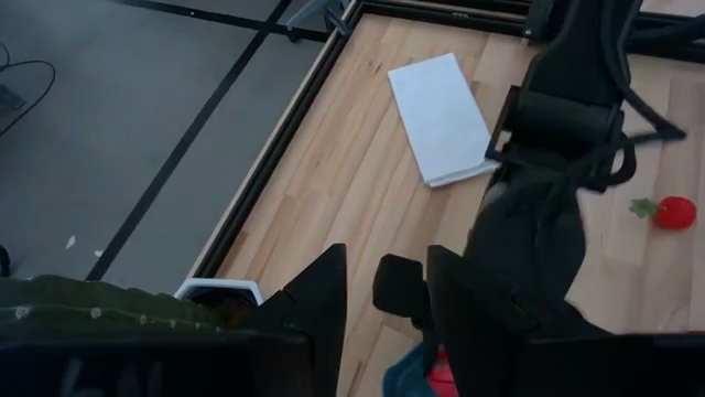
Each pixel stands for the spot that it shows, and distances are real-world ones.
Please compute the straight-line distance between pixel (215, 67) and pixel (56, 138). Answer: Estimated: 0.937 metres.
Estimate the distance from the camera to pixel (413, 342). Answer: I'd say 0.437 metres.
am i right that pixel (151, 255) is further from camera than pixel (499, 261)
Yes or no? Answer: Yes
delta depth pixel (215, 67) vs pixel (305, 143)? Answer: That's about 1.373 metres.
